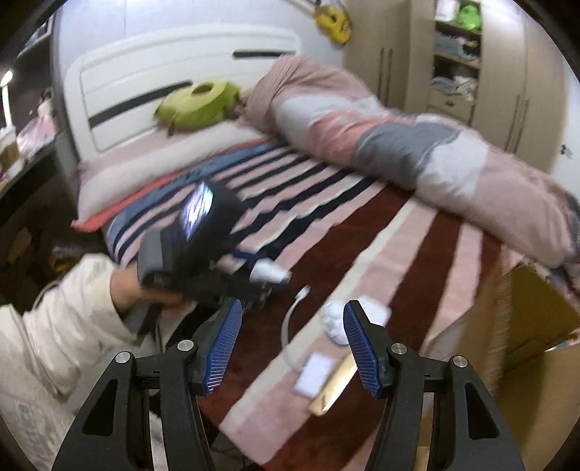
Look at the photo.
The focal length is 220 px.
Need to know if the point at (360, 107) is further from the camera than the plug seen at (270, 273). Reply YES or NO. -> YES
Which is nearer to the camera, would you say: the point at (413, 309) or the green plush toy seen at (197, 103)? -> point at (413, 309)
Would you say the point at (342, 328) sits under 400 millimetres away from the camera? Reply YES or NO. -> YES
How far does the camera sit from the point at (335, 320) (millimeters)? Leave out the unit. -> 267
Say the depth of the point at (343, 346). Measure in millimeters. Leave out the unit. -> 250
